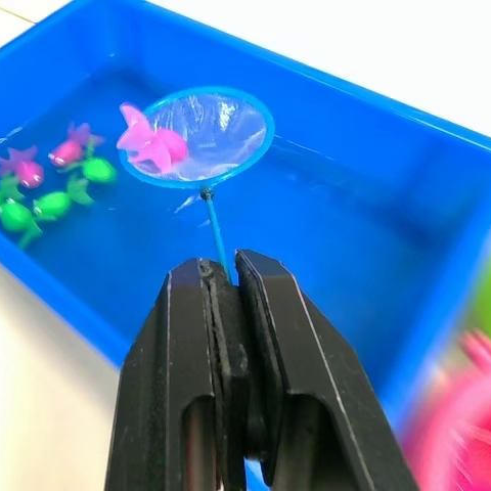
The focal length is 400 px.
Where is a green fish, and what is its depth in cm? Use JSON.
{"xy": [49, 207], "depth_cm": 25.4}
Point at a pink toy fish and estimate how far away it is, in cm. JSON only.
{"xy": [20, 163], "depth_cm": 27.7}
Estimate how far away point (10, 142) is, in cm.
29.0
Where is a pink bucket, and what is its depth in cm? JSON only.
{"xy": [447, 432], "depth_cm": 15.7}
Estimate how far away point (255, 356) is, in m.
0.07
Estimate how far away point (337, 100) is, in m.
0.23
